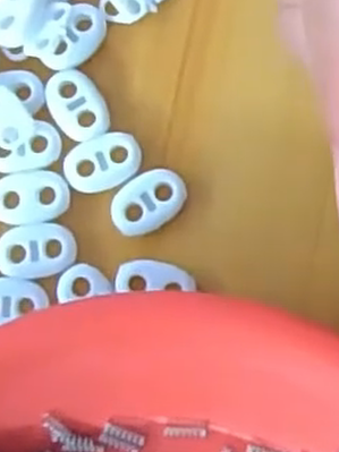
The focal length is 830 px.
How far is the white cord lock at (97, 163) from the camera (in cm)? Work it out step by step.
Edge pixels: (63, 163), (141, 163)
True size ~ 2.2 cm
Size in pixels = 141 - 63 = 78 px
Depth = focal length * true size / size in pixels = 830 * 2.2 / 78 = 23.4 cm
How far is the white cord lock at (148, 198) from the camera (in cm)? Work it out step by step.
Edge pixels: (114, 225), (182, 179)
True size ~ 2.4 cm
Size in pixels = sqrt((182 - 114)**2 + (225 - 179)**2) = 82 px
Depth = focal length * true size / size in pixels = 830 * 2.4 / 82 = 24.3 cm
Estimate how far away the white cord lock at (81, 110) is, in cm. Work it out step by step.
Edge pixels: (57, 72), (97, 137)
True size ~ 2.2 cm
Size in pixels = sqrt((97 - 57)**2 + (137 - 72)**2) = 76 px
Depth = focal length * true size / size in pixels = 830 * 2.2 / 76 = 24.0 cm
